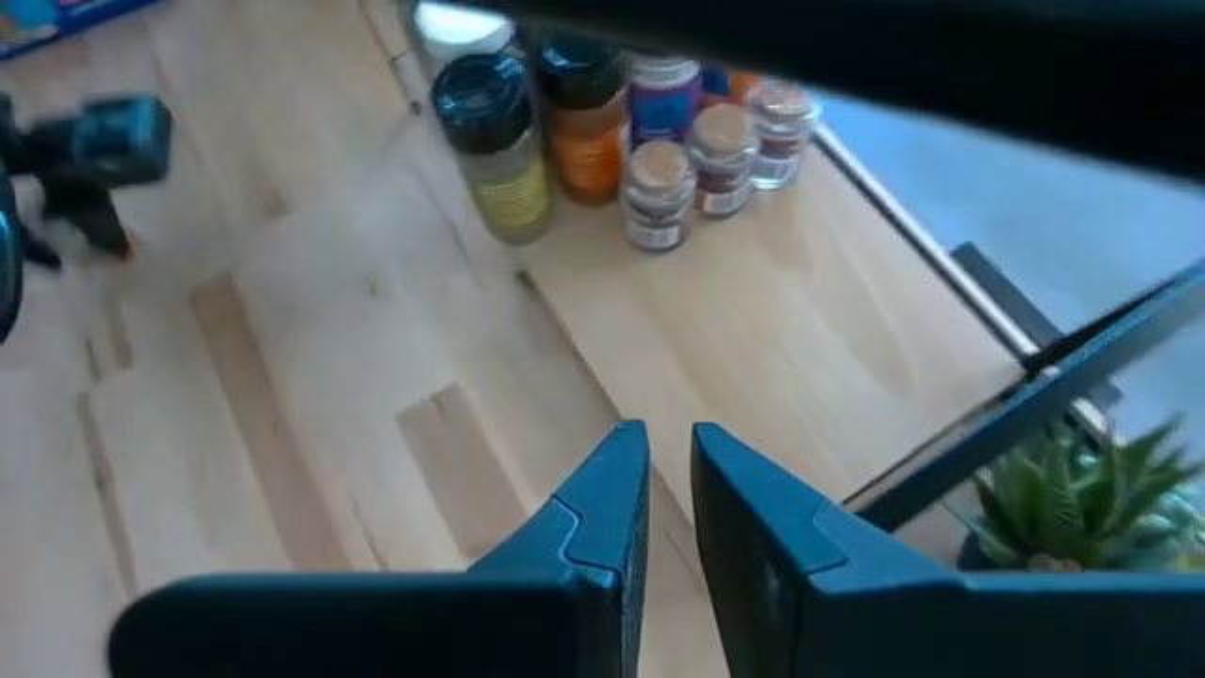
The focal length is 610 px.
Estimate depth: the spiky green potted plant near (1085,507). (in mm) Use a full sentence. The spiky green potted plant near (1085,507) appears at a camera distance of 257mm.
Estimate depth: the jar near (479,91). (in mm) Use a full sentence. The jar near (479,91) appears at a camera distance of 278mm.
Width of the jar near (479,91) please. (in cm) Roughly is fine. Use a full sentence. The real width of the jar near (479,91) is roughly 4cm.
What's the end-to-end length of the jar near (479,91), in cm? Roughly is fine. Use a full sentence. The object referred to as the jar near (479,91) is roughly 11cm long.
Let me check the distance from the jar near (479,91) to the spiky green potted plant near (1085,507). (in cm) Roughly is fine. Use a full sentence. The 3D distance between the jar near (479,91) and the spiky green potted plant near (1085,507) comes to 32cm.
